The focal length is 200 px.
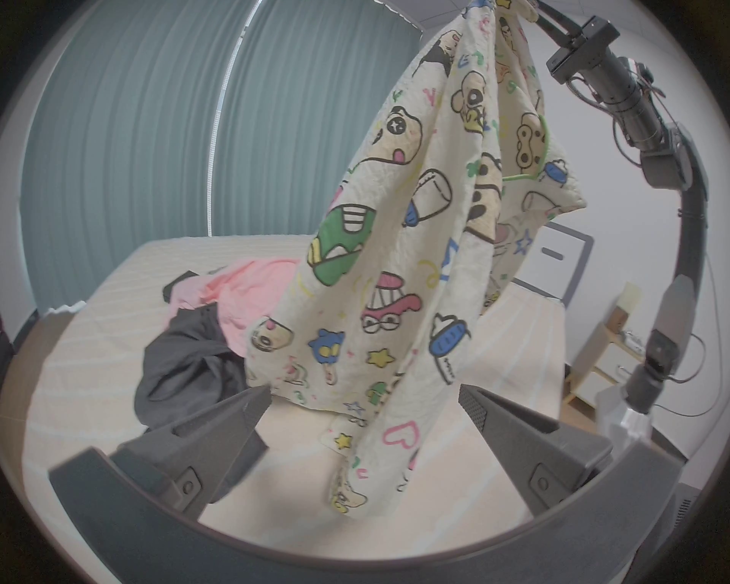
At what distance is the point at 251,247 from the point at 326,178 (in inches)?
37.46

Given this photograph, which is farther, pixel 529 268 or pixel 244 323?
pixel 529 268

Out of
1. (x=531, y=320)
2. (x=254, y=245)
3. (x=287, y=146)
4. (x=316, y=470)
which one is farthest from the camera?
(x=287, y=146)

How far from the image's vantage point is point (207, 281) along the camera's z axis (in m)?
0.28

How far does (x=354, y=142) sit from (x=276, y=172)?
28.67 inches

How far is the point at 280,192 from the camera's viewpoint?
127.7cm

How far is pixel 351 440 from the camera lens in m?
0.20

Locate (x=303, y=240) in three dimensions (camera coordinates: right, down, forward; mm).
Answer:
(-350, -302, 1104)

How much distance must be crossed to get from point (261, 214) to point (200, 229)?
0.44 m

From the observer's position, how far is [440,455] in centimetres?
19.1

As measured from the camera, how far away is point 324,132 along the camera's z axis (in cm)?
124.0

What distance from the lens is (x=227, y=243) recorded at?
828mm

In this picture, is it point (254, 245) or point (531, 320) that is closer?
point (531, 320)

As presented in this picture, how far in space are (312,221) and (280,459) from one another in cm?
160.7

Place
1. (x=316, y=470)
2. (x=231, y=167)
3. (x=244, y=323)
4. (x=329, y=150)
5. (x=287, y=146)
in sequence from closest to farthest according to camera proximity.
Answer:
(x=316, y=470)
(x=244, y=323)
(x=231, y=167)
(x=287, y=146)
(x=329, y=150)

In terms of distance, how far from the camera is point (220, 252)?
70.5 centimetres

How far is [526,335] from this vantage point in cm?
49.3

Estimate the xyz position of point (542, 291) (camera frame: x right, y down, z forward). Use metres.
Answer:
(1.175, -0.004, 1.012)

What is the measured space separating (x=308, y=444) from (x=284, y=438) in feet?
0.10

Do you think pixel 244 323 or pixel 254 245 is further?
pixel 254 245

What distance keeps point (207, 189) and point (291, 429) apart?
1.44 m

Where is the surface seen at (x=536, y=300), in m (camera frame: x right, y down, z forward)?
(0.943, 0.044, 0.857)

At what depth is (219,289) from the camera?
270mm
